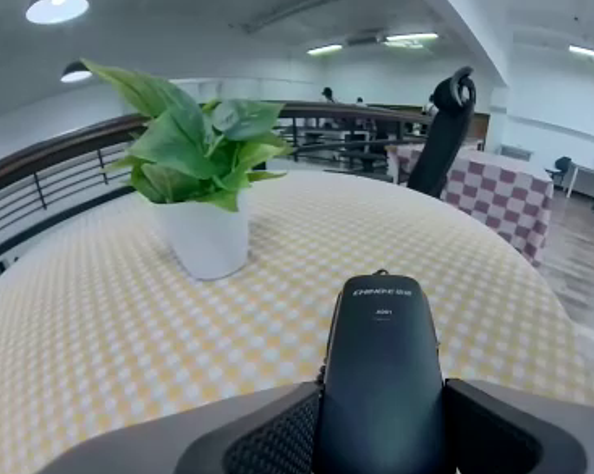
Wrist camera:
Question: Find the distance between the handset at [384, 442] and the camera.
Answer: 0.06 m

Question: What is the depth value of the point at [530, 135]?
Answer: 3.50 m

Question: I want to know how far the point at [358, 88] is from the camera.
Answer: 5.97 m

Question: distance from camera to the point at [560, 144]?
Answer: 3.03 m

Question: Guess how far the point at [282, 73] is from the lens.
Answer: 6.18 m

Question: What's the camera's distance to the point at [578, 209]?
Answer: 2.47 m

